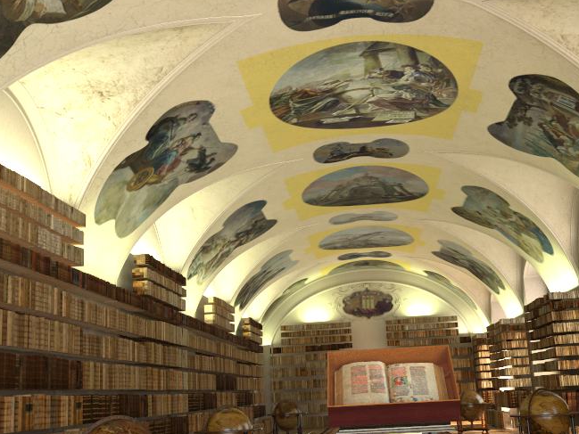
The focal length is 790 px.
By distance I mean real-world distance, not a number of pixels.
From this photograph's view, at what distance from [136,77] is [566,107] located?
25.4 feet

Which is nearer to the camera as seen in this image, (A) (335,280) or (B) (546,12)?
(B) (546,12)

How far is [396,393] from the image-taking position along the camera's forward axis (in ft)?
24.7

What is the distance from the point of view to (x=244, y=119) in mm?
16228

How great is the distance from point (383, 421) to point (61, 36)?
21.4 feet

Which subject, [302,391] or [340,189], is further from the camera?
[302,391]

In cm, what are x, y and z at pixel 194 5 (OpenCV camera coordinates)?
(-136, -305, 1147)

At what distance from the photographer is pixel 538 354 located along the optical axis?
885 inches

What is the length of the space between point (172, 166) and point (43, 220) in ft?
15.3

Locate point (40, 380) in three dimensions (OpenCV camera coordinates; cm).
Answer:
(-360, 237, 1153)

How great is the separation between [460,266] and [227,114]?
63.0 feet

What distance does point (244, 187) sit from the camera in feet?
67.7

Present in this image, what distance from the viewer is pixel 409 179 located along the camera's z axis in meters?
22.5

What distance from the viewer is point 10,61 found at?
10.1 metres

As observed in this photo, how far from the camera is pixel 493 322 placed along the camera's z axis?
35.8 m

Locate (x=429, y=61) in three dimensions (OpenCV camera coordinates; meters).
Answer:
(2.56, -2.86, 14.41)

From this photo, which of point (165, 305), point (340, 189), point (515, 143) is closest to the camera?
point (515, 143)

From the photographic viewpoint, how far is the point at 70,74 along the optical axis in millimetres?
12712

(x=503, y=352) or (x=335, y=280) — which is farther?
(x=335, y=280)

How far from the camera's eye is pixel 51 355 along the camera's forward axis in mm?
13691

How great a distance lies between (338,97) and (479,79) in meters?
2.96

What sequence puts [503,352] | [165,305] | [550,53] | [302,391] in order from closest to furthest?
[550,53], [165,305], [503,352], [302,391]

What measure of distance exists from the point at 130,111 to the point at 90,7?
10.9 ft
